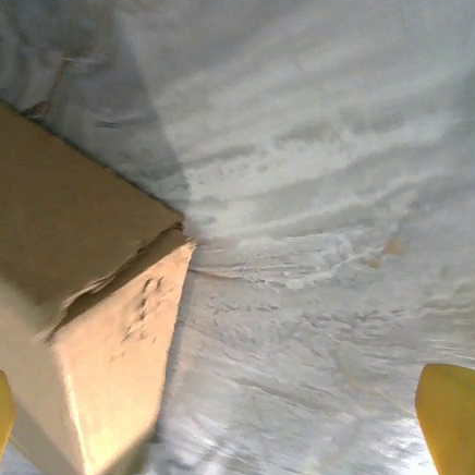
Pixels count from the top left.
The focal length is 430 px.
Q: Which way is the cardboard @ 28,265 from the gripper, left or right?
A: Left
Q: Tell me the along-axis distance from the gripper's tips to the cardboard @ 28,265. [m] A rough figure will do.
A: 0.02 meters
